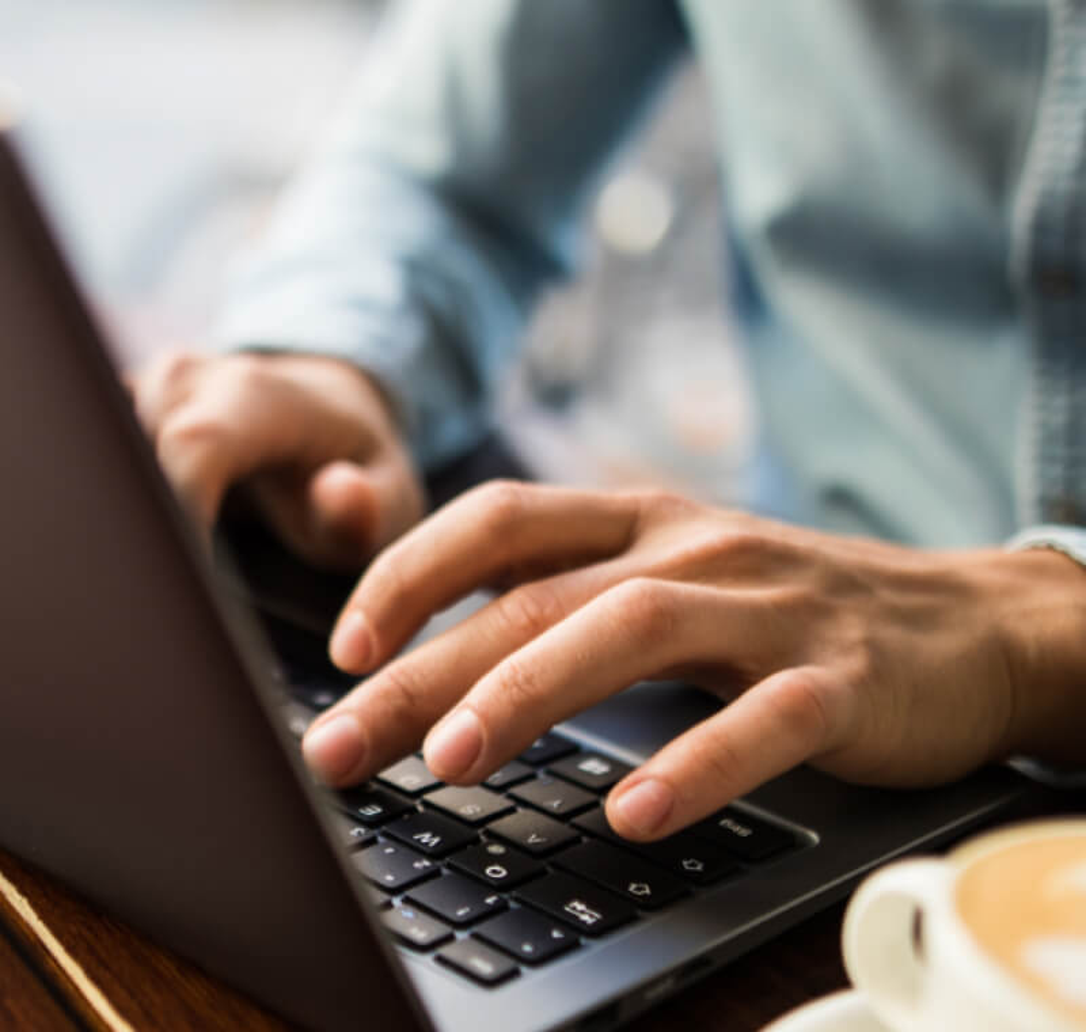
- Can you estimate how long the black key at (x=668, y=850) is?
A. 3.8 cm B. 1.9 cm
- A.
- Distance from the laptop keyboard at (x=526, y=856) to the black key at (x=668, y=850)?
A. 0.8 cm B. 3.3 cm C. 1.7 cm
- B.
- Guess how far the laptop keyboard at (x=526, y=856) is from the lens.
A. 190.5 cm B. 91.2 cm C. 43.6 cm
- C.
